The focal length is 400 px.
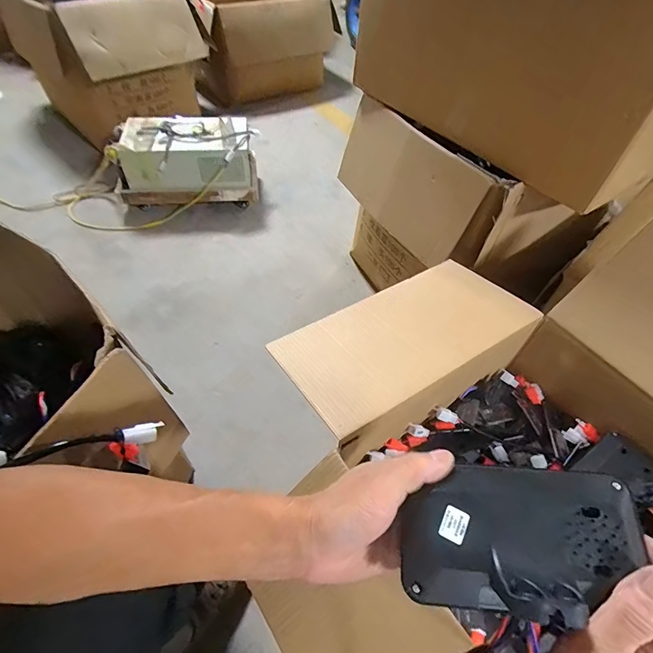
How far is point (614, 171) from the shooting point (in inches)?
23.31

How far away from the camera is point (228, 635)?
68.5 centimetres

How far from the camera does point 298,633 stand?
46.7 cm

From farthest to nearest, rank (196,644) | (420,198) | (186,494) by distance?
(420,198), (196,644), (186,494)

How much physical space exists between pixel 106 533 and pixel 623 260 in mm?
738

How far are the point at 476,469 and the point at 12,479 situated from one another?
33.2 cm

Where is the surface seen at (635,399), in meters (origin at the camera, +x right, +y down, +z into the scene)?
(0.475, 0.112, 0.615)

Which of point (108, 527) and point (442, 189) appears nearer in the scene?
point (108, 527)

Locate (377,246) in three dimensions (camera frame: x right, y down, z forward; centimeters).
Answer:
(13.9, -22.0, 109.7)

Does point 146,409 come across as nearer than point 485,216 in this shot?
Yes

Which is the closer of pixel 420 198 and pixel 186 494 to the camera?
pixel 186 494

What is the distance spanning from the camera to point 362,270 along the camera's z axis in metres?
1.241

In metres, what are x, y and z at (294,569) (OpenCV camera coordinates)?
(-0.023, 0.172, 0.283)

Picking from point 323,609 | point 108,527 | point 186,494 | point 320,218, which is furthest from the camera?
point 320,218

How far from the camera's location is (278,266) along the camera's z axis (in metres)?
1.370

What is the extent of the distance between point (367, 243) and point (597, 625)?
3.318 ft

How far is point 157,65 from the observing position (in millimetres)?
1512

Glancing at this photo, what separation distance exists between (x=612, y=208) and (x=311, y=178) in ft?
3.240

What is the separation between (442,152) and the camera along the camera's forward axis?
769 mm

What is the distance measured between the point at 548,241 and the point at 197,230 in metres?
1.152

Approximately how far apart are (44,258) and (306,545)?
732 mm

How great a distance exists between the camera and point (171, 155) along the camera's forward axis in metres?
1.305

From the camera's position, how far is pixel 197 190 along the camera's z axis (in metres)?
1.390
